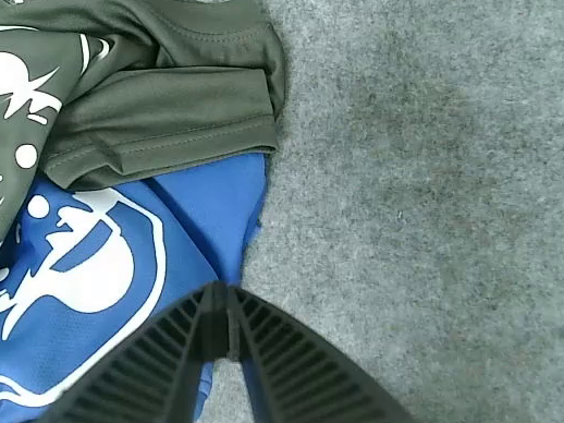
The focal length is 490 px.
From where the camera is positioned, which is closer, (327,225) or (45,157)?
(45,157)

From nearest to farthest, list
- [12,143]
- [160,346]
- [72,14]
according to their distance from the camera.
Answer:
[160,346]
[12,143]
[72,14]

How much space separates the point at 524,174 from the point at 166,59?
0.20 metres

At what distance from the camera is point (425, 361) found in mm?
265

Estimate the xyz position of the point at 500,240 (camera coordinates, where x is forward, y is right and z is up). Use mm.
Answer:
(264, 114, -15)

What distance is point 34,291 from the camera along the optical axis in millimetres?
199

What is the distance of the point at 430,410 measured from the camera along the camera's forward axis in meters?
0.27

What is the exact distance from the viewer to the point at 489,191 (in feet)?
0.87

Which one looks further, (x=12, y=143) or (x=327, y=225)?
(x=327, y=225)

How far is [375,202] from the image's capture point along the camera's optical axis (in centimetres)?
26.7

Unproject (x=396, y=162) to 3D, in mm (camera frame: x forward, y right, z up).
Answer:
(266, 61, 26)

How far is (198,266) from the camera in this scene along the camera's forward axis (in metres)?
0.23

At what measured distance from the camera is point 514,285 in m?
0.26

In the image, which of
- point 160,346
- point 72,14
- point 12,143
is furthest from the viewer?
point 72,14

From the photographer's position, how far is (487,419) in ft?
0.86

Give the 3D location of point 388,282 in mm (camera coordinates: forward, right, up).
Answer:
(266, 57, -38)

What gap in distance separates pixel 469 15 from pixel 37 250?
0.804 ft

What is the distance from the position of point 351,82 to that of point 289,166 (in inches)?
2.20

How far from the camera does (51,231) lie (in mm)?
210

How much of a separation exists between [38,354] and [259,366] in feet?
0.42

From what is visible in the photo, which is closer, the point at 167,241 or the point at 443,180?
the point at 167,241

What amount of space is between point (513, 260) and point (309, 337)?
195 millimetres

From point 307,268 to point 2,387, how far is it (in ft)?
0.50
